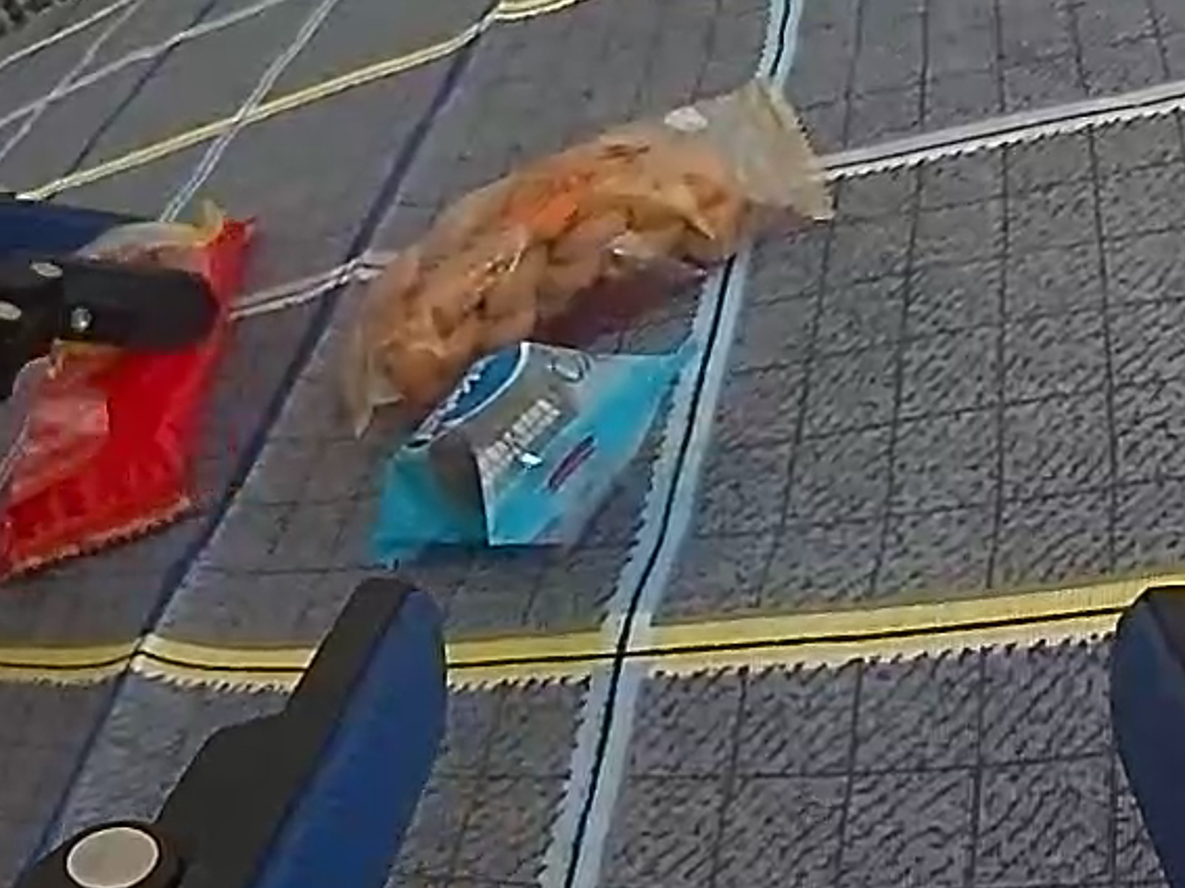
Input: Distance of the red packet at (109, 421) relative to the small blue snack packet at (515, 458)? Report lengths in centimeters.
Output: 13.4
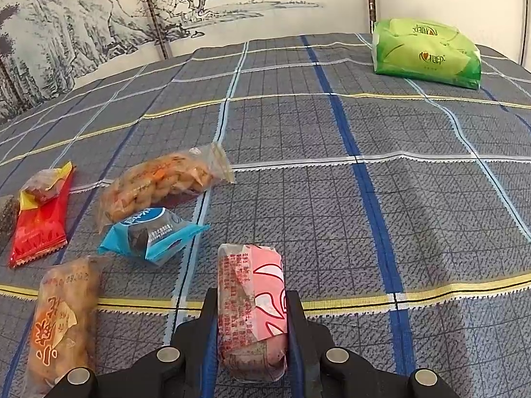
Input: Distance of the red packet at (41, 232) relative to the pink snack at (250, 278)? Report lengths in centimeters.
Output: 17.9
